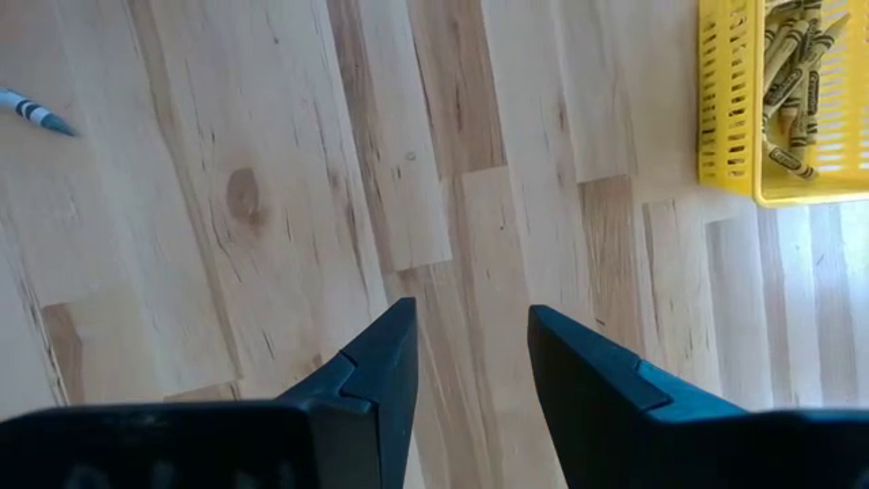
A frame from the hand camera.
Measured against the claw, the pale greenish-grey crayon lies left.
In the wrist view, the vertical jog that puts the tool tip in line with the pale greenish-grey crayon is 4.3 centimeters up.
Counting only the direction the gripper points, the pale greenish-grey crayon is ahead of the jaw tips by 12.9 centimeters.
